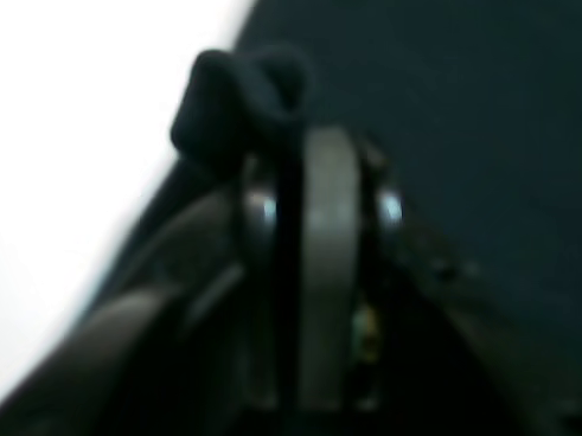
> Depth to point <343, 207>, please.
0.098 meters
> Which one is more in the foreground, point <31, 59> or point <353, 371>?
Point <353, 371>
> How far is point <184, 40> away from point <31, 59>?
0.044 meters
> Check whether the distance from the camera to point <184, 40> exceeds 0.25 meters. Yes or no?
No
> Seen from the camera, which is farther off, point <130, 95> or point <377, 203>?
Point <130, 95>
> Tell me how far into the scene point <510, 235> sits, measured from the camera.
0.210 meters
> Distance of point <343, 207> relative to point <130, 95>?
0.108 meters
